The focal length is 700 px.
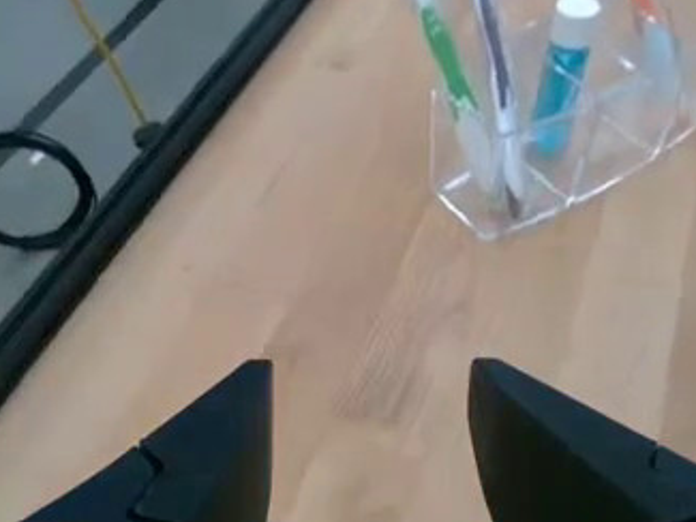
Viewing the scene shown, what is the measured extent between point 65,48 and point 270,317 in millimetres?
1980

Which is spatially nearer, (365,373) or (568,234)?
(365,373)

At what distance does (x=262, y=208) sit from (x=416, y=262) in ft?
0.326

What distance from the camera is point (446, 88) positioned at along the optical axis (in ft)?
1.159

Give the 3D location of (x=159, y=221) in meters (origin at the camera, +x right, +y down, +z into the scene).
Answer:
(-0.114, -0.024, 0.412)

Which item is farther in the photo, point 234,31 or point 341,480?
point 234,31

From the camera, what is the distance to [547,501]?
8.0 centimetres

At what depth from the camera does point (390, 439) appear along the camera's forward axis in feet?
1.049

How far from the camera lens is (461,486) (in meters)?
0.305

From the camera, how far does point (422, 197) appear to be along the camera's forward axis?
0.413 meters

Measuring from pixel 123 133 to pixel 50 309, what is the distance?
1.510 meters

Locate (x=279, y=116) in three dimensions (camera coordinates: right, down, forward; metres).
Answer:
(-0.047, -0.098, 0.467)

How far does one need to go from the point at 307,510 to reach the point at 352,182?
200 mm

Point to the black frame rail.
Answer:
(255,20)

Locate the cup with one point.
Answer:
(566, 116)

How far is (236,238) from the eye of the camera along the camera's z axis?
0.401 m

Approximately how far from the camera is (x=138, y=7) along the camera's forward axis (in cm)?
213.3

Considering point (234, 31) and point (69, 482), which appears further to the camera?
point (234, 31)

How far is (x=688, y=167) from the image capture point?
0.416 metres
